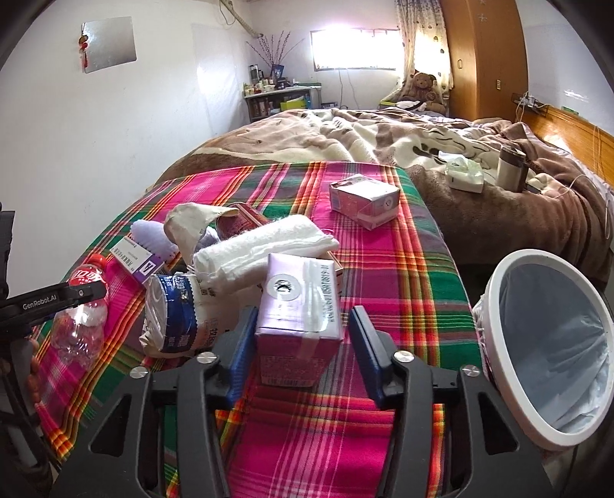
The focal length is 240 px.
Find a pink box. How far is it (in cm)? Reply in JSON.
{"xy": [299, 332], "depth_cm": 9.2}
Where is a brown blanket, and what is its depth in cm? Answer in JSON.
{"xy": [484, 227], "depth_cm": 40.5}
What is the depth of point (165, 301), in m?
0.110
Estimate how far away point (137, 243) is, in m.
0.259
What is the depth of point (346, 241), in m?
0.240
